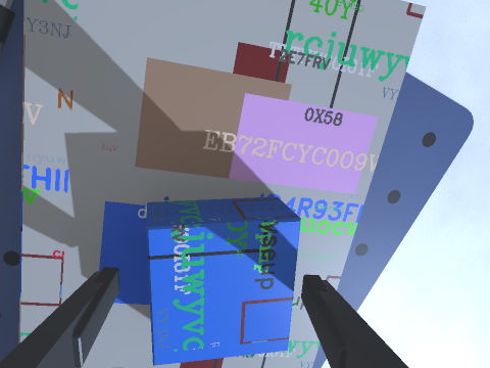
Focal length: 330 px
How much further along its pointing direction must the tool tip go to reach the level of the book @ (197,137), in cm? 1.8 centimeters.
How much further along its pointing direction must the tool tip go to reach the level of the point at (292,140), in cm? 2.5 centimeters.
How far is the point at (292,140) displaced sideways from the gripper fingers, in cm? Right: 3.5 centimeters.
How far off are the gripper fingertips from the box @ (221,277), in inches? 0.4 inches.
